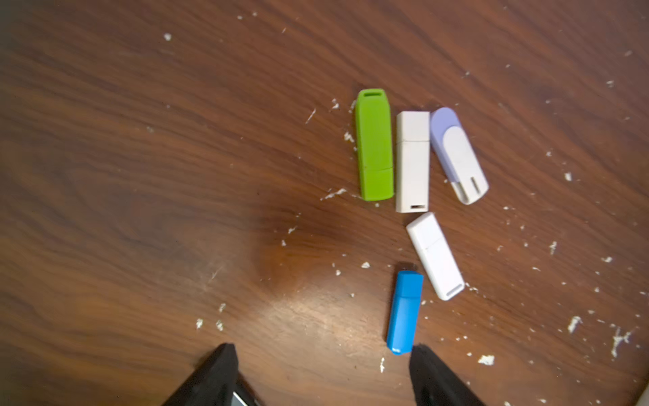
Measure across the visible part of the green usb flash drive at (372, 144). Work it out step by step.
Real size ≈ 2.0 cm
Endpoints: (357, 145), (392, 143)
Size in pixels = √((392 − 357)² + (145 − 143)²) = 35 px
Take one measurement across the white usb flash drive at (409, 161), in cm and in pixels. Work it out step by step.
Real size ≈ 2.0 cm
Endpoints: (397, 161), (429, 162)
Size in pixels = √((429 − 397)² + (162 − 161)²) = 32 px
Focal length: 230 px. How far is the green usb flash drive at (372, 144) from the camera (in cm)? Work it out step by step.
Distance = focal length × real size / size in pixels = 230 × 2.0 / 35 = 13.1 cm
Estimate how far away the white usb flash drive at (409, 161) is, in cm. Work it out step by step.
Distance = focal length × real size / size in pixels = 230 × 2.0 / 32 = 14.4 cm
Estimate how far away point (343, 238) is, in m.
0.141
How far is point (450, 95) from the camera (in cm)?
14.3
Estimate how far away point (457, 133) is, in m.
0.137
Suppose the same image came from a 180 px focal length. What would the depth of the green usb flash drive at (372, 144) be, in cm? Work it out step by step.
Distance = focal length × real size / size in pixels = 180 × 2.0 / 35 = 10.3 cm
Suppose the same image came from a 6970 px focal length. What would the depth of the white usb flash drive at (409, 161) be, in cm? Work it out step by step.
Distance = focal length × real size / size in pixels = 6970 × 2.0 / 32 = 435.6 cm
